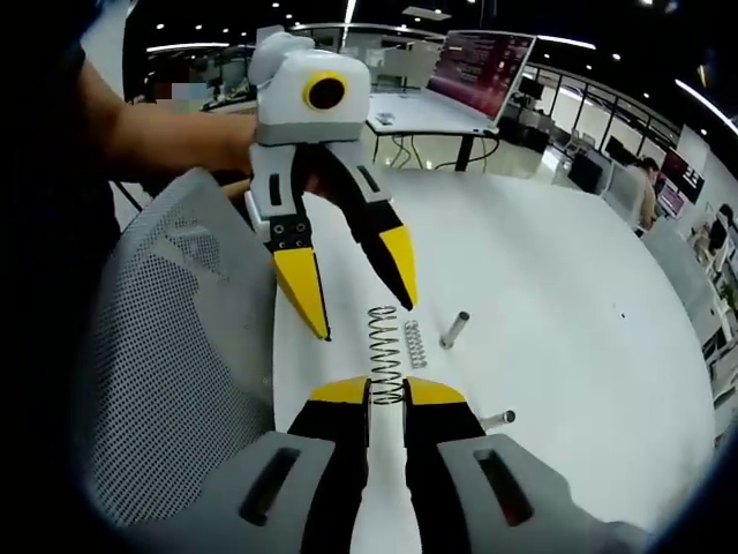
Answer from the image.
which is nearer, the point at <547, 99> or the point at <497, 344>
point at <497, 344>
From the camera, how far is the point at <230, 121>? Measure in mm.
175
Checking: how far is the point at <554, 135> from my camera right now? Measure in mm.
3713
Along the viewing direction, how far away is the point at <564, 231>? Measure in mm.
448
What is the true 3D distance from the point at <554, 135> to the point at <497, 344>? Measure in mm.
5977
